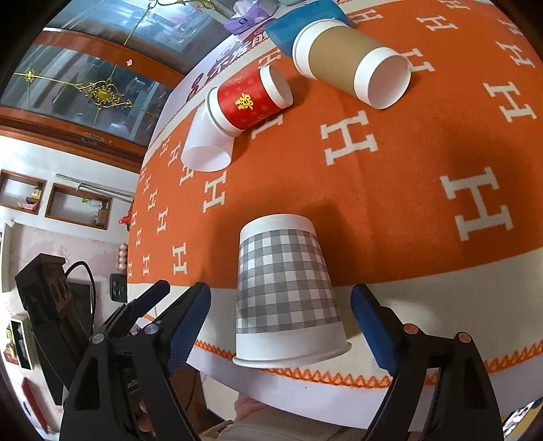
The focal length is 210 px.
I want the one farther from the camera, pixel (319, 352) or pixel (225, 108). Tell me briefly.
Pixel (225, 108) lies farther out.
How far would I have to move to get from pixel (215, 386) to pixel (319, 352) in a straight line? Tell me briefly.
They're about 1.532 m apart.
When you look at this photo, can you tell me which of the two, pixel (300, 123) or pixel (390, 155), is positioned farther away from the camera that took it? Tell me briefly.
Pixel (300, 123) is further.
